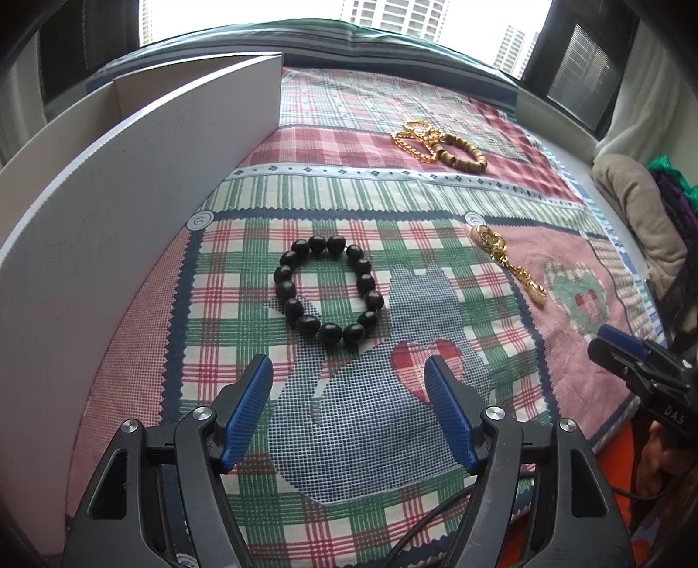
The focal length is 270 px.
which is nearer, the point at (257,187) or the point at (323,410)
point at (323,410)
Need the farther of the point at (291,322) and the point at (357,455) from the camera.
point at (291,322)
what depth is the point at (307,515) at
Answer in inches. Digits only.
3.6
